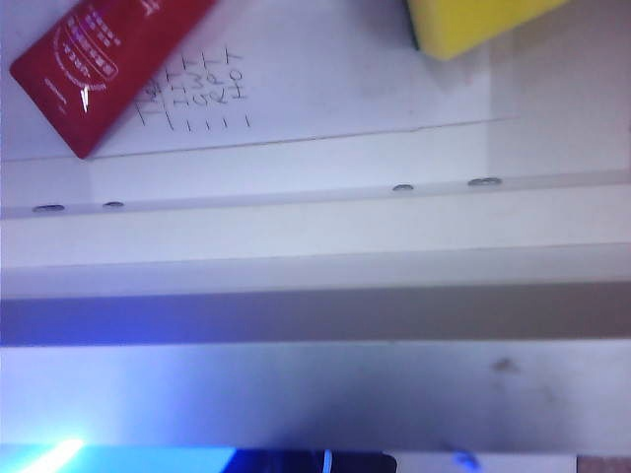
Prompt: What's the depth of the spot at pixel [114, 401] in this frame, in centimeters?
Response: 7.8 centimeters.

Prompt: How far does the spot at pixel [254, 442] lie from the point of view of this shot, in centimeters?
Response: About 7.9 centimeters.

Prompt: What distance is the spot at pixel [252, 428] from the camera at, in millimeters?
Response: 75 millimeters.

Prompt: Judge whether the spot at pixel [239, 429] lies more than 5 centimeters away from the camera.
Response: Yes

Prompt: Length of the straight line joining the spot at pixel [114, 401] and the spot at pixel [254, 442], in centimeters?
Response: Straight line: 2.5 centimeters.

